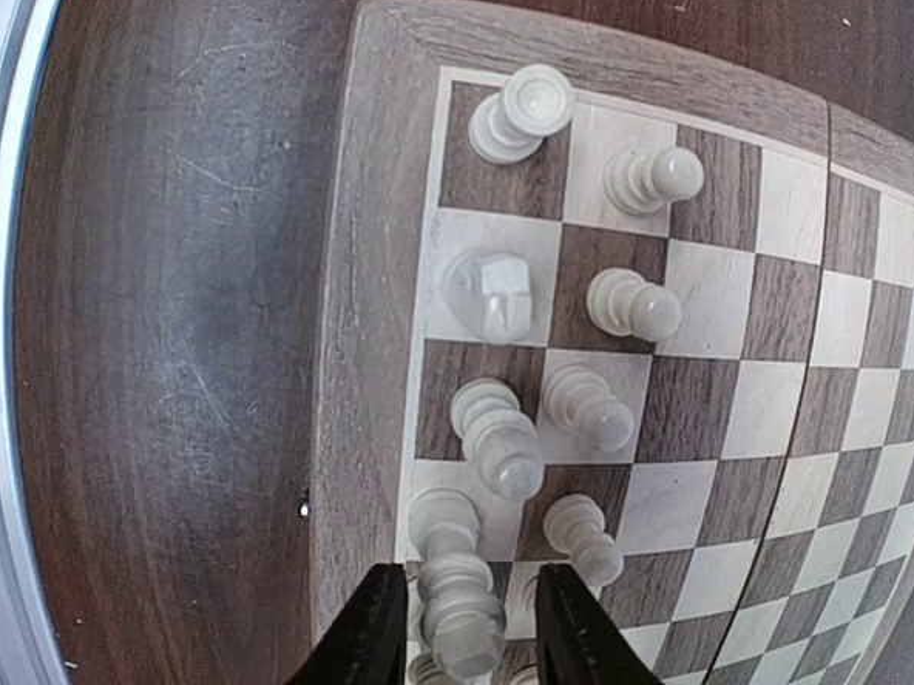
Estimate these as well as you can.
**What lateral correction lines the TCP up with the board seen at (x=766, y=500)?
A) 97mm to the right B) 97mm to the left**
A) 97mm to the right

**Distance the end effector must still advance to draw level with the board?
A) 45mm B) 100mm C) 30mm D) 67mm**
A) 45mm

